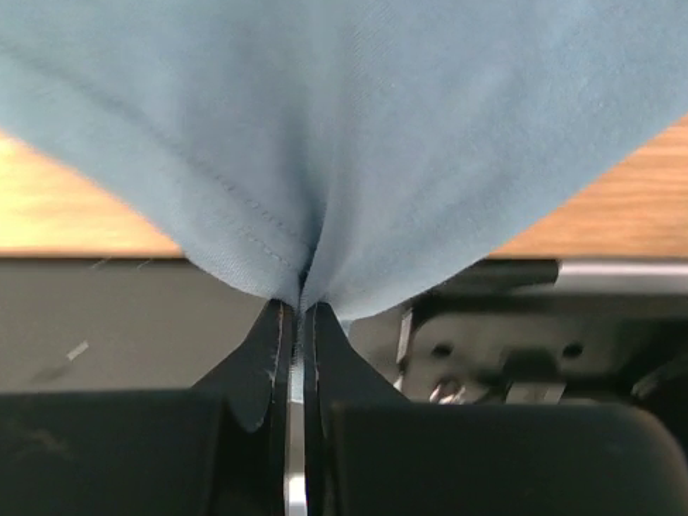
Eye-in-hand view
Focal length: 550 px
(1) So how far away from us is the point at (611, 378) in this picture (mm)?
Solution: 191
(2) Say the depth of the point at (186, 324). Report lengths in mm.
Solution: 177
(3) Tell which is farther away: the point at (635, 511) or the point at (598, 248).
Solution: point at (598, 248)
(4) Depth estimate for the point at (681, 269), please. Report lengths in mm.
Solution: 170
(5) Depth of the point at (454, 258) from the viewer (mm)?
Solution: 157
(6) Judging from the image, how far is the point at (611, 378) from the point at (454, 258) (mm)?
Solution: 79
(7) Looking at this photo, what's the depth of the point at (396, 291) (mm)?
Solution: 159
